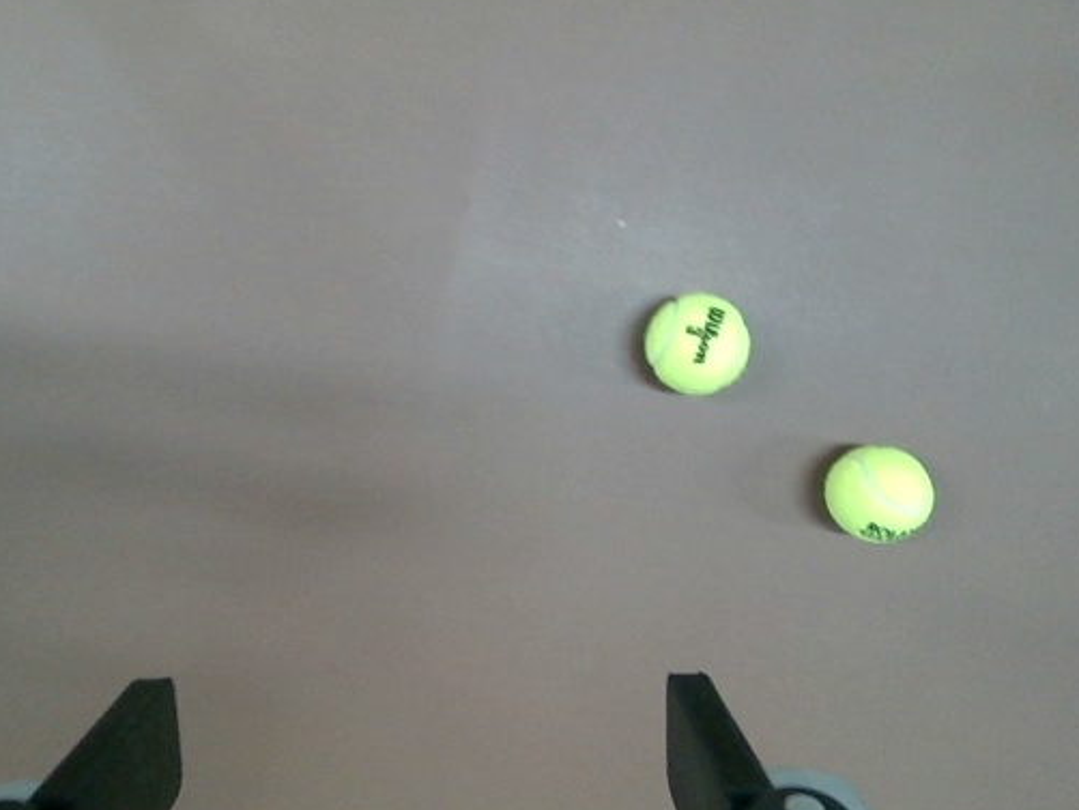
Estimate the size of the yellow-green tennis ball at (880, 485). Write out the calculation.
True size ≈ 6.5 cm
Edges: (880, 447), (880, 542)
Apparent size = 542 − 447 = 95 px
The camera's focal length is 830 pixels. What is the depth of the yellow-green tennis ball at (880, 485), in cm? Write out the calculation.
Distance = focal length × true size ÷ apparent size = 830 × 6.5 ÷ 95 = 56.8 cm
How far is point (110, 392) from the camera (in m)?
0.609
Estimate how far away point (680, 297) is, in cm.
60.0
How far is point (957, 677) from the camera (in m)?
0.622
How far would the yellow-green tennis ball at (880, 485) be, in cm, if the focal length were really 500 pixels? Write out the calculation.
Distance = focal length × true size ÷ apparent size = 500 × 6.5 ÷ 95 = 34.2 cm
